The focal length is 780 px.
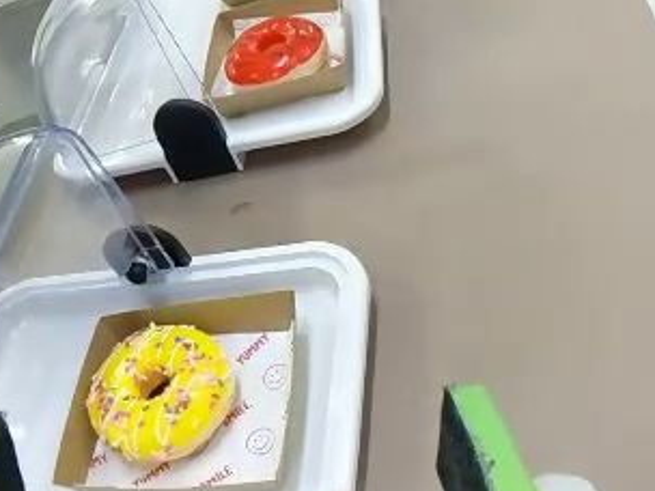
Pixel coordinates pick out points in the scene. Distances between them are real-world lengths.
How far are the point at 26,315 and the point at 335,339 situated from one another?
25.5 centimetres

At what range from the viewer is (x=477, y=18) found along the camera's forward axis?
67.2 centimetres

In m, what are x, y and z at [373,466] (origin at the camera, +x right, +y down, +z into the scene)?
(0.028, 0.125, 0.430)

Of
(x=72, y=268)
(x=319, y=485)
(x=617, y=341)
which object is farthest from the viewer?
(x=72, y=268)

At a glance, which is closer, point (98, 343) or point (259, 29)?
point (98, 343)

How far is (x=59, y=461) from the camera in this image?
1.443 ft

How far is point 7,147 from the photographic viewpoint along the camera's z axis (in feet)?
1.37

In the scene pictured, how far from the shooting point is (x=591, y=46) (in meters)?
0.61

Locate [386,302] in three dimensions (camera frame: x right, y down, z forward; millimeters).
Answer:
(39, 37, 504)

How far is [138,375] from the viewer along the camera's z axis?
47.1 cm

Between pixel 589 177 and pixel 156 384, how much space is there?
0.32 m

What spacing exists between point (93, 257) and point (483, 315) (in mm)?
297

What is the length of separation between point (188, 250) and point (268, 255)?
0.296 ft

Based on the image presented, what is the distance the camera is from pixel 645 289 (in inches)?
17.81

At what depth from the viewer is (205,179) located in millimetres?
634

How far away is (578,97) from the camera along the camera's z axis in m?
0.57

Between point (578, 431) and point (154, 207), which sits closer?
point (578, 431)

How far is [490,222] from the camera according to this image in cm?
52.1

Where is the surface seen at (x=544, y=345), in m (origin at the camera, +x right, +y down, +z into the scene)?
(0.129, 0.060, 0.449)

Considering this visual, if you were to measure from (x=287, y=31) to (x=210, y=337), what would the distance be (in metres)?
0.31

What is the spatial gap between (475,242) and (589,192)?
8.7 centimetres

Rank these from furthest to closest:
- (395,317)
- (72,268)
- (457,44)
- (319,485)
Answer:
(457,44) → (72,268) → (395,317) → (319,485)

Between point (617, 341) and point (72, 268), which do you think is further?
point (72, 268)
